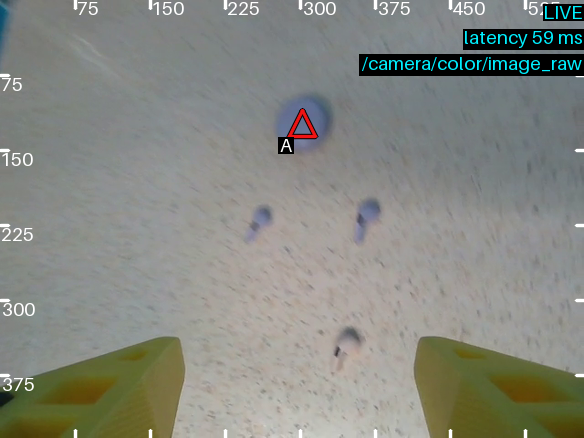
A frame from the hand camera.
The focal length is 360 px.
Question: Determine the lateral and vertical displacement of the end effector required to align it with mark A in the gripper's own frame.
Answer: Right by 6 mm / up by 13 mm.

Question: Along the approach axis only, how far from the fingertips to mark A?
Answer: 248 mm.

